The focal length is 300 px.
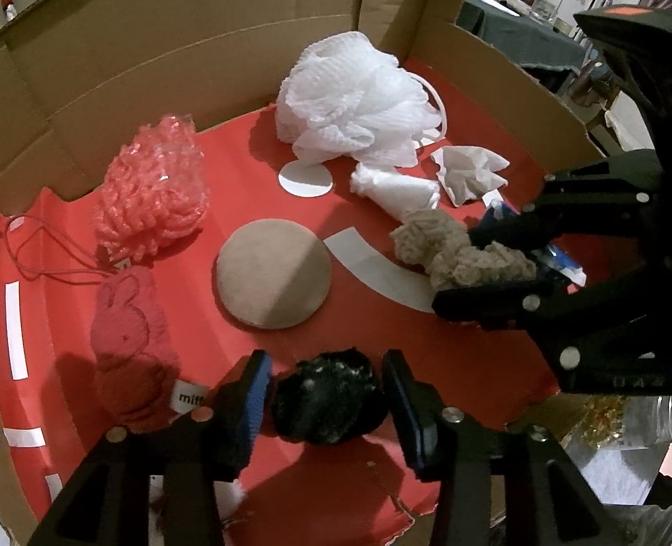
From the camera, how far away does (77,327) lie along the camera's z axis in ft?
0.369

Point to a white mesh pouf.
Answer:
(355,102)

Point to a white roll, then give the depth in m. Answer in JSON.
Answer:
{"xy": [395, 188], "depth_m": 0.152}

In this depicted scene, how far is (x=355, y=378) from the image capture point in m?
0.099

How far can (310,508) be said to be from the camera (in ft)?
0.324

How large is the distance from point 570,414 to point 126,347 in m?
0.191

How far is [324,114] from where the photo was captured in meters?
0.138

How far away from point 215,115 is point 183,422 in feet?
0.615

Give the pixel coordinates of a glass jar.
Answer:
(671, 417)

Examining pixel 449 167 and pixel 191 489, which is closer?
pixel 191 489

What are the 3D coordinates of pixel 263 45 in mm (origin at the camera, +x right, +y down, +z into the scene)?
(-44, -145, 148)

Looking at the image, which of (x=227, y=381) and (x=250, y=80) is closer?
(x=227, y=381)

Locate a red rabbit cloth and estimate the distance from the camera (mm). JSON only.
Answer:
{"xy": [128, 333], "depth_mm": 94}

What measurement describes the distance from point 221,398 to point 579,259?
0.751 feet

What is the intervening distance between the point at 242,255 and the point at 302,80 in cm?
9.7

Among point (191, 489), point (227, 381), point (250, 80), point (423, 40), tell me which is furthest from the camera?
point (423, 40)

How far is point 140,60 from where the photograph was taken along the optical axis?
0.356ft

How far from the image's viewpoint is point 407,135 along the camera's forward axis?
148 millimetres

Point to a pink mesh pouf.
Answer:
[153,195]

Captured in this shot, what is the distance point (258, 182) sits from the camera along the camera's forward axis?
16.5 cm

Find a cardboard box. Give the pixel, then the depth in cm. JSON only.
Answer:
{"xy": [207, 62], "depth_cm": 13.8}

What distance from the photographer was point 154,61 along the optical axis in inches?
4.52

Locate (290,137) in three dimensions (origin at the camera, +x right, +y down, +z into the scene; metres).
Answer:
(-0.027, -0.082, 0.167)
